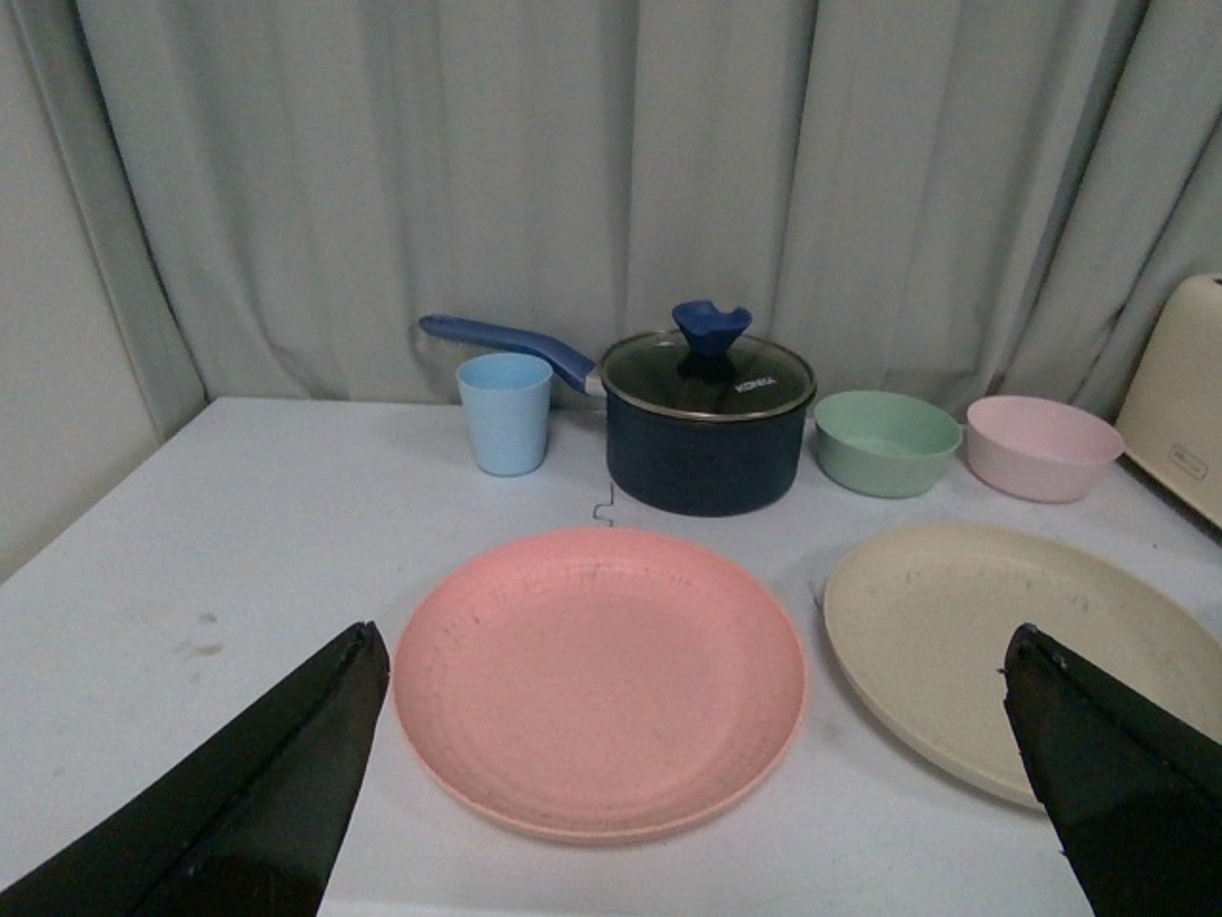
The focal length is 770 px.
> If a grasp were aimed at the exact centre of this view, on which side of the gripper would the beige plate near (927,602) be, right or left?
right
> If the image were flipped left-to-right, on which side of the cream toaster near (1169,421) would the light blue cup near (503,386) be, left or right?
right
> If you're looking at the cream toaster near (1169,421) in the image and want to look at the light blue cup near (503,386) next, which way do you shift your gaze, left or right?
left
